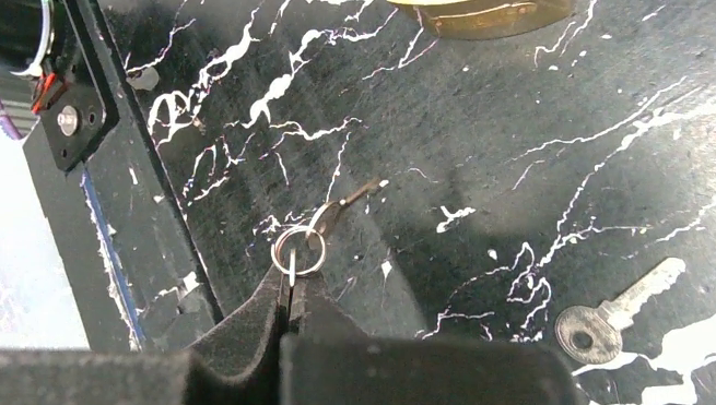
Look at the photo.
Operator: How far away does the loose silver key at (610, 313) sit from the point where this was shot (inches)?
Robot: Somewhere near 6.1 in.
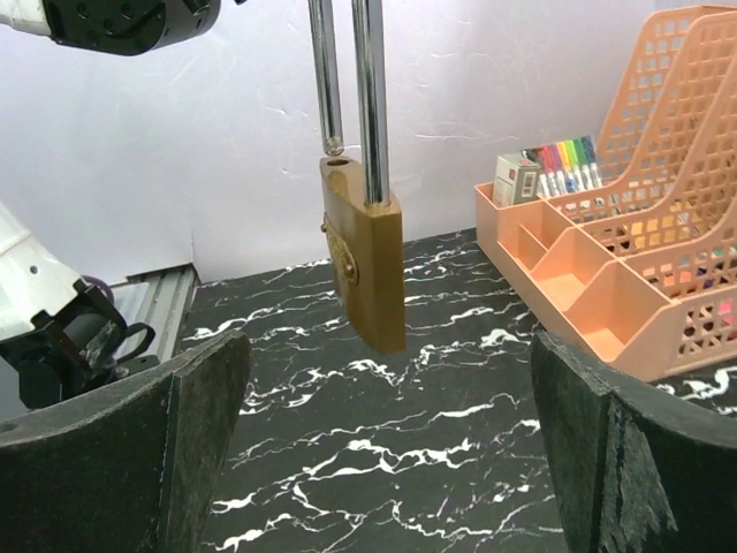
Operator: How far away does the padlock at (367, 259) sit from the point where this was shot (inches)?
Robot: Somewhere near 5.3 in.
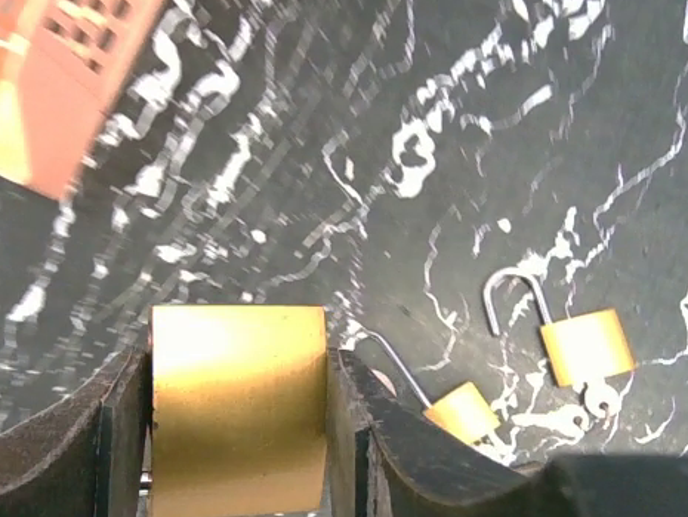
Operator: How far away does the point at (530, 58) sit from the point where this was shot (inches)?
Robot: Somewhere near 14.7 in.
